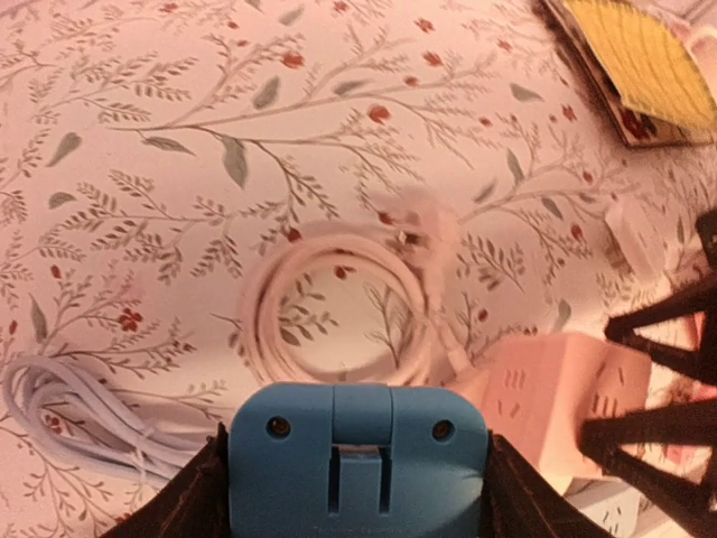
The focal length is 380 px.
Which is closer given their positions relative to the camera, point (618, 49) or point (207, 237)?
point (207, 237)

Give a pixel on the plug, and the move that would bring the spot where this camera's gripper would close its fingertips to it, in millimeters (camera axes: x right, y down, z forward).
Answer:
(437, 233), offset (50, -70, 136)

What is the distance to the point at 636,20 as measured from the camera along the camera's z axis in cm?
29.2

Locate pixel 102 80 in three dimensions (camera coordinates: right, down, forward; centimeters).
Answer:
(-18.8, -13.7, 21.8)

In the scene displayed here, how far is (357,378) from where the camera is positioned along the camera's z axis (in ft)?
0.669

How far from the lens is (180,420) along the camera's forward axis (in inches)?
7.22

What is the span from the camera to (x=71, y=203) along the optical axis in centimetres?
19.8

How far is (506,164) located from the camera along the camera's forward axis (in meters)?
0.250

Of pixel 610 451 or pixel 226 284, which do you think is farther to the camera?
pixel 226 284

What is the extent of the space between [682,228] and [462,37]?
27.5 centimetres

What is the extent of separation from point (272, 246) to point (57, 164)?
0.168 metres

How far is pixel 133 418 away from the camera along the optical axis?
0.166m

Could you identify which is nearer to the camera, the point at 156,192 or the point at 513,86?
the point at 156,192

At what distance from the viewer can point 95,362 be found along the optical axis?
18.2 centimetres

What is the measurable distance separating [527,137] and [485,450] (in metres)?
0.249

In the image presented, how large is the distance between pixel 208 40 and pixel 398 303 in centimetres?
23.2

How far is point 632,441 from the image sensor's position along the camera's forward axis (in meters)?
0.103

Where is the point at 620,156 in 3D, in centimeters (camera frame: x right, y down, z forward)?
(23.6, -9.6, 27.6)
